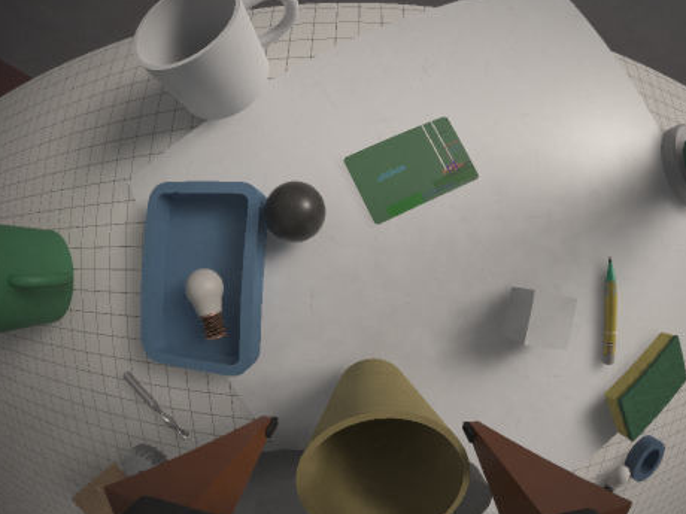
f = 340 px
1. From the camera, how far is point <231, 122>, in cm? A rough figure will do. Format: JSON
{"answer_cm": 24}
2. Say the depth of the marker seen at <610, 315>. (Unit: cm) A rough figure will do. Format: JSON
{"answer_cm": 21}
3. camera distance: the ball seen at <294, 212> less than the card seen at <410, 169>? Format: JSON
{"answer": true}
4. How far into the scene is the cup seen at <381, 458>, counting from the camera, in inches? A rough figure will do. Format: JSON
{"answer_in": 7}
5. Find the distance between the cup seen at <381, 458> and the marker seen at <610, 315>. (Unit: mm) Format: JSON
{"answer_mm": 214}
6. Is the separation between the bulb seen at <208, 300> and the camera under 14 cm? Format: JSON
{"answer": false}
